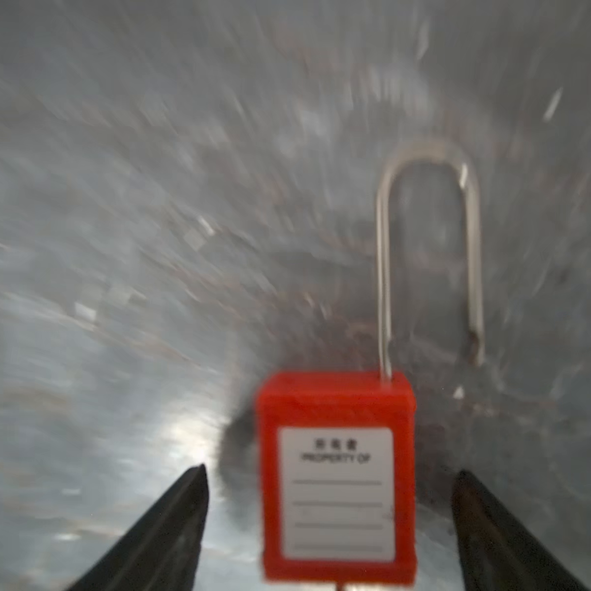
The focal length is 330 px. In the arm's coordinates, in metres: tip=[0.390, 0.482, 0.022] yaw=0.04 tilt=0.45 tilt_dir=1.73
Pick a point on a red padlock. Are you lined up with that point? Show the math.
Red padlock: pixel (337, 542)
Where the gripper would land: (326, 485)
Error right in the image ≈ 0.004 m
Error up in the image ≈ -0.009 m
Image right, in the arm's axes = (cos(yaw), sin(yaw)) = (cos(0.04), sin(0.04)) = (0.999, 0.040)
Image up, in the arm's axes = (-sin(yaw), cos(yaw)) = (-0.040, 0.999)
Move = error right · image right + error up · image up = 0.004 · (0.999, 0.040) + (-0.009) · (-0.040, 0.999) = (0.004, -0.009) m
New position = tip + move = (0.390, 0.482) + (0.004, -0.009) = (0.394, 0.473) m
Distance to move = √(0.004² + (-0.009)²) = 0.010 m
Lined up (within 0.02 m)? 0.010 < 0.02, so yes
